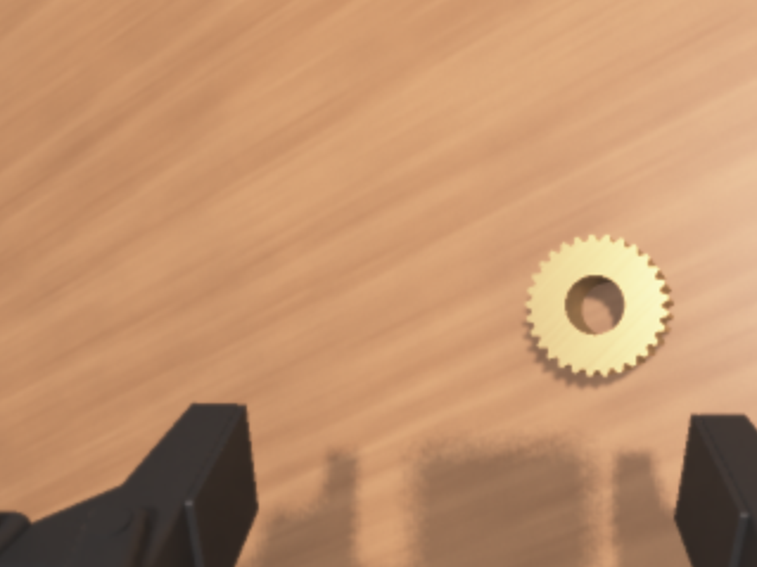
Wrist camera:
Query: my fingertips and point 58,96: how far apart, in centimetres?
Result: 24.4
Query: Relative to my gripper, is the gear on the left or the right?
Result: right
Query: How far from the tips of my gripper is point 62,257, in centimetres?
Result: 21.7
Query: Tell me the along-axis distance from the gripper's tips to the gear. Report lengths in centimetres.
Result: 7.5
